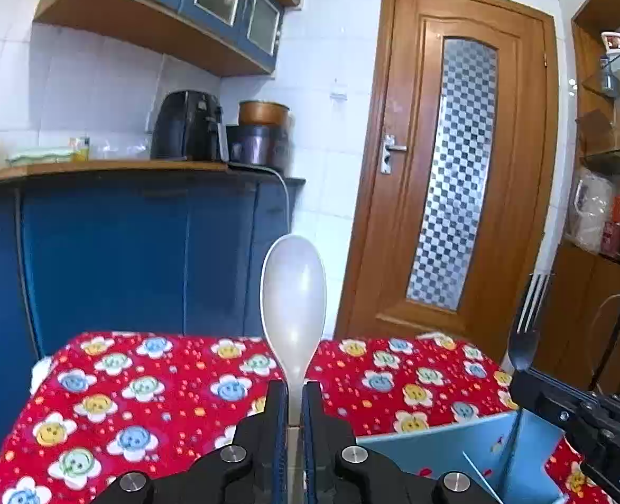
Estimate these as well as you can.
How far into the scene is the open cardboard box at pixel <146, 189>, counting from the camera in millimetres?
not in frame
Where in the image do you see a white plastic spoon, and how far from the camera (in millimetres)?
<294, 303>, 140 millimetres
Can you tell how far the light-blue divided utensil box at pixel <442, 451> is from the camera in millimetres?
129
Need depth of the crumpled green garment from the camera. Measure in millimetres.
no crumpled green garment in view
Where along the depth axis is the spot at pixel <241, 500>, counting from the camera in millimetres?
57
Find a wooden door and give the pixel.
<458, 155>
